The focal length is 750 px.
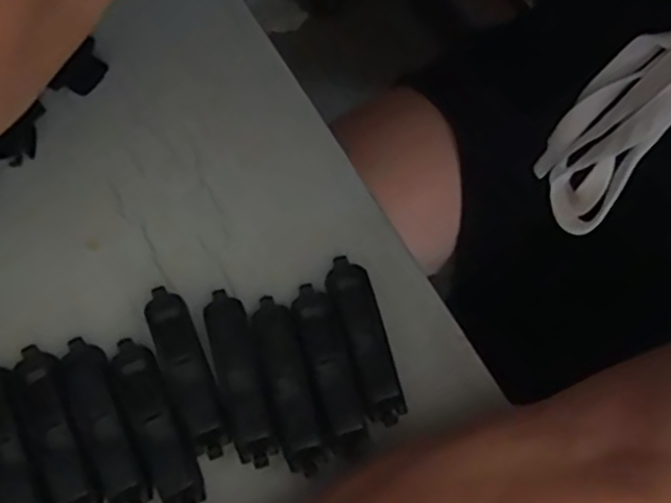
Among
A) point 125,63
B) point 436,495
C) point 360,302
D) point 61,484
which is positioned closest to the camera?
point 436,495

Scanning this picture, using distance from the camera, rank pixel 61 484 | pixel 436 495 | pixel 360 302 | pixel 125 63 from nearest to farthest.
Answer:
pixel 436 495, pixel 61 484, pixel 360 302, pixel 125 63

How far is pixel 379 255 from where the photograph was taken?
13.51 inches

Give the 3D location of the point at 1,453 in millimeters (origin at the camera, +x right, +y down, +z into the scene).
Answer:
(-130, 78, 291)

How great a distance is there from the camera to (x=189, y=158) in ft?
1.20

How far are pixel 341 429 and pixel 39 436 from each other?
119mm

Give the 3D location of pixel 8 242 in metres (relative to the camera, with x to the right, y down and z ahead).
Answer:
(-0.145, -0.004, 0.333)

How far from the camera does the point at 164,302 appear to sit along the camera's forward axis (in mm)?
324

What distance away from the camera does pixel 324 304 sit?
32.6 cm

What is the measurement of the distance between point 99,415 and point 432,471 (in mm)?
133

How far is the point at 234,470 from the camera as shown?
29.3 centimetres

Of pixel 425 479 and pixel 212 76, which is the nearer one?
pixel 425 479

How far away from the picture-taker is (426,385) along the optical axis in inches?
12.42

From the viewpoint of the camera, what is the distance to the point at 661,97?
258mm

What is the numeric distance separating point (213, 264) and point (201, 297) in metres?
0.02

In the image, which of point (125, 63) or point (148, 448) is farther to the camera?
point (125, 63)

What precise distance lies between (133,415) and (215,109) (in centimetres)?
16.1

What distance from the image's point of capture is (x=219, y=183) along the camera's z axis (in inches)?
14.18

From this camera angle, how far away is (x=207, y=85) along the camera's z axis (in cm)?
38.2

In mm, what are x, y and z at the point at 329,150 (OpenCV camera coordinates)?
(-3, -50, 370)

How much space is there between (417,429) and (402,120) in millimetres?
242

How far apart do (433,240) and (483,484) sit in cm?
24.5

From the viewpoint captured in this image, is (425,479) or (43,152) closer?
(425,479)
